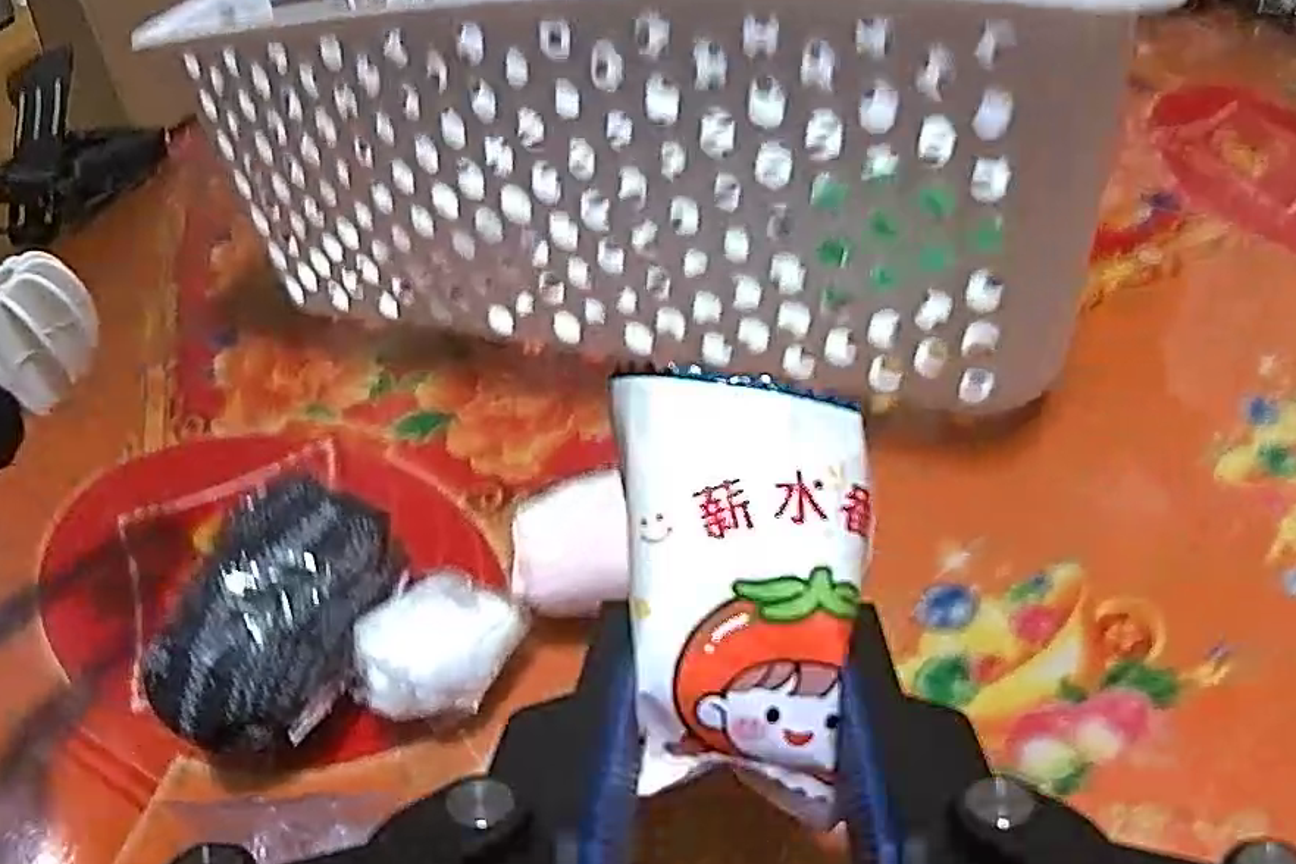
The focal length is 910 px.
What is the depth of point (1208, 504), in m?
0.209
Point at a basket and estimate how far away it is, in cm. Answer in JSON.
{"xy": [657, 149], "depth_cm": 19.5}
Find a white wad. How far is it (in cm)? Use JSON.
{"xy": [437, 660], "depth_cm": 17.1}
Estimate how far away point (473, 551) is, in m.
0.225
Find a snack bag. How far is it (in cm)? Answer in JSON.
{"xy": [745, 562], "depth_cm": 11.9}
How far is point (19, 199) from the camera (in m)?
0.394
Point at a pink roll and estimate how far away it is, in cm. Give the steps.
Location: (569, 554)
Opposite edges: (570, 478), (570, 616)
Size in the image = 616 - 478 = 138 px
Actual size ≈ 3.1 cm
Distance from the camera = focal length × actual size / size in the image = 910 × 3.1 / 138 = 20.4 cm
